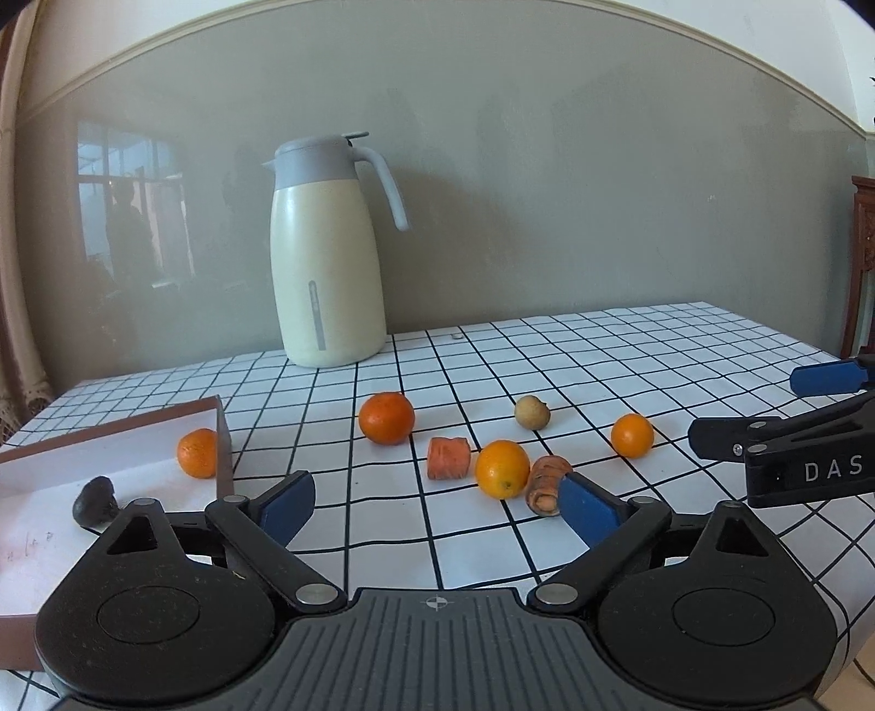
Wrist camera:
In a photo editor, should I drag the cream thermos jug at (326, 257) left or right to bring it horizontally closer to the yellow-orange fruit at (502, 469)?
Right
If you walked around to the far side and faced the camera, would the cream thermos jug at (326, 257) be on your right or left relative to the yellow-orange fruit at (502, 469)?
Right
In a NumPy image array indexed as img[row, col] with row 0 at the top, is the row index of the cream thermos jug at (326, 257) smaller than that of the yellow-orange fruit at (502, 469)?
Yes
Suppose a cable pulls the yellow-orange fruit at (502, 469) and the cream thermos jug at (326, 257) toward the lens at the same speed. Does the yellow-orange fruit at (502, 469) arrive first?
Yes
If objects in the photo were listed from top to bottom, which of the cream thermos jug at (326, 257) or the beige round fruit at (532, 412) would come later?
The beige round fruit
